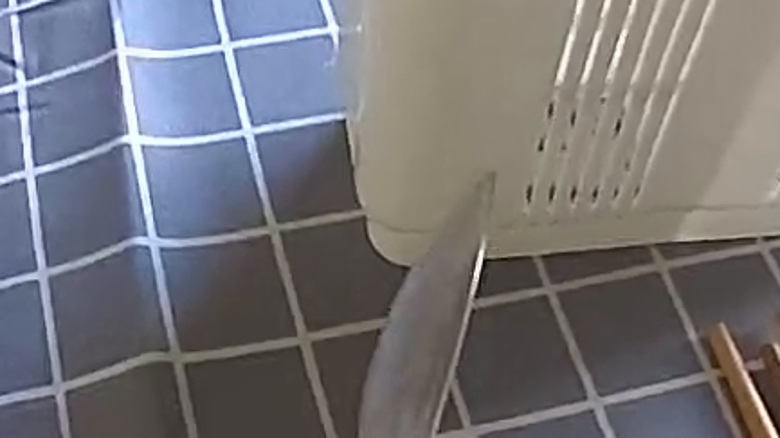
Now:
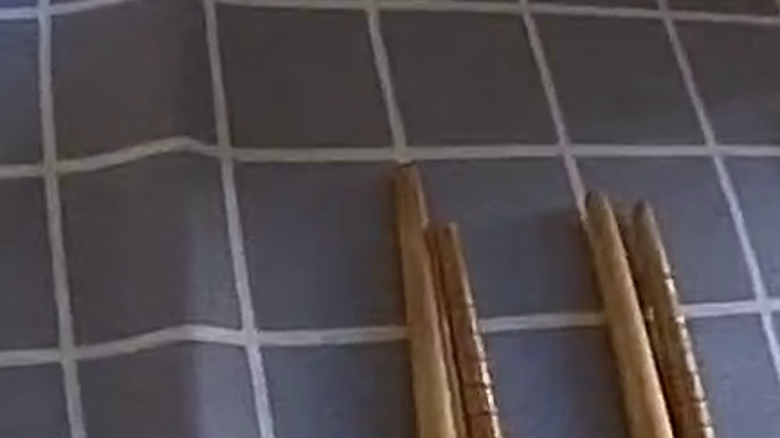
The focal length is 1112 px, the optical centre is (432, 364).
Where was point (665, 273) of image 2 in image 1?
out of view
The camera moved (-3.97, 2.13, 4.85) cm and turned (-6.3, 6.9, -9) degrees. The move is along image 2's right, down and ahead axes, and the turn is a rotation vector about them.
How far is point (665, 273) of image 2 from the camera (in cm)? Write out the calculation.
In image 1: out of view, so can't triangulate
Depth by eye ≈ 16.3 cm
